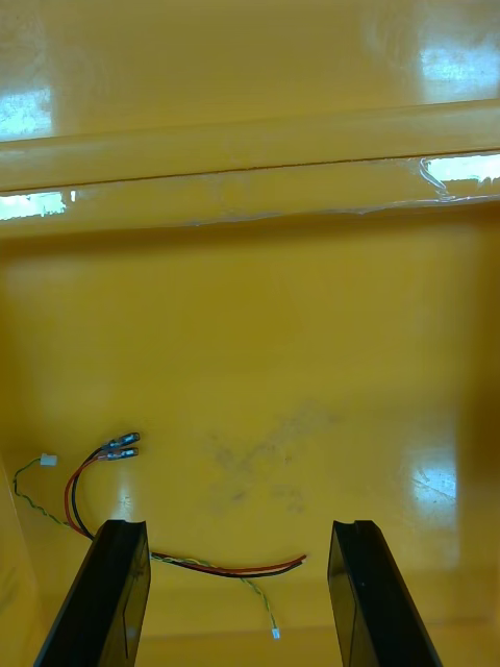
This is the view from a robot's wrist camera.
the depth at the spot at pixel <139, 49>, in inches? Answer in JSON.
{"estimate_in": 7.1}
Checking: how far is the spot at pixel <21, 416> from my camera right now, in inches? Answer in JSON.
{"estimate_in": 9.1}
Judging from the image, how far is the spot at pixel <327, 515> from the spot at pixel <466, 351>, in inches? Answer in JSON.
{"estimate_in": 4.9}
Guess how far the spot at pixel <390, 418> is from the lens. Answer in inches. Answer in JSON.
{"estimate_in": 9.0}
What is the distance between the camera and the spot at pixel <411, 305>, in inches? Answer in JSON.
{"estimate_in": 8.4}
